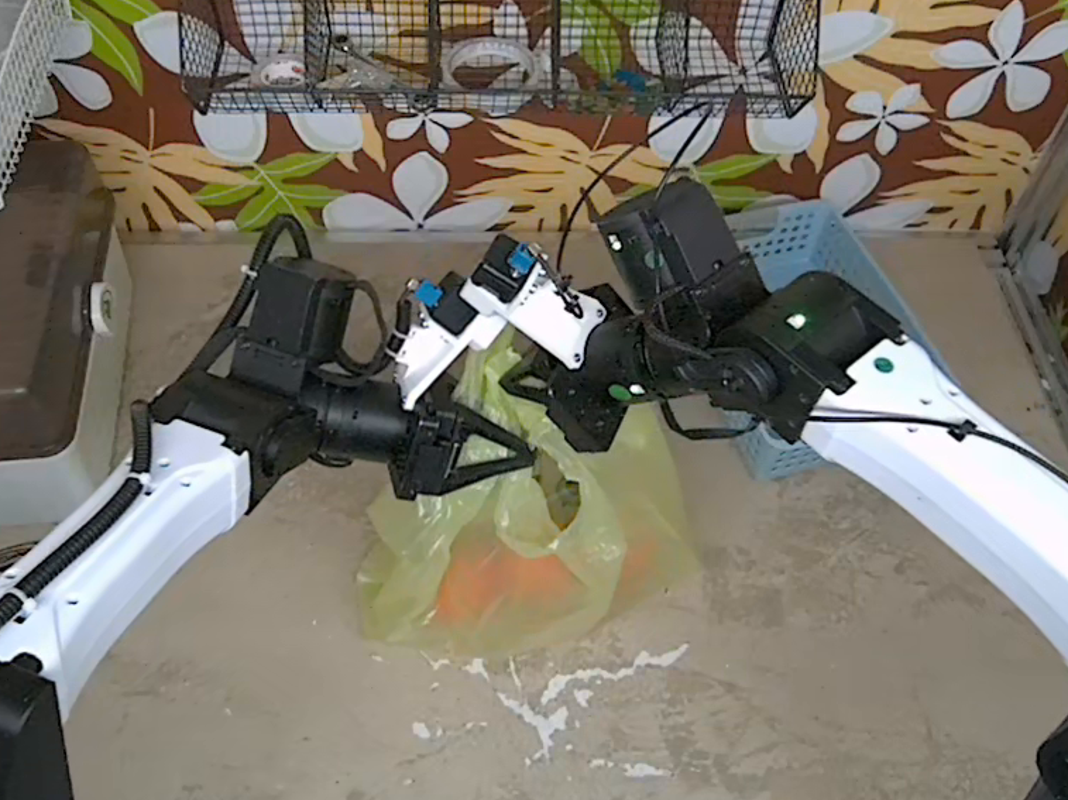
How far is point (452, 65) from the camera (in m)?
0.98
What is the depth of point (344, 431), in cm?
69.2
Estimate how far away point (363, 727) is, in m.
0.88
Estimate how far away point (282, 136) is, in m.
1.15
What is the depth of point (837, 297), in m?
0.55
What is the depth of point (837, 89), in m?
1.11
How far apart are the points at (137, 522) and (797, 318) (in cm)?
35.7
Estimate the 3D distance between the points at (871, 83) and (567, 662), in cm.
67.8
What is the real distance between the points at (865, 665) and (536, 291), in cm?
51.5
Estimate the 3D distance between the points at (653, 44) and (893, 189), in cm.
39.2
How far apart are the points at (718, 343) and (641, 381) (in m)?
0.09
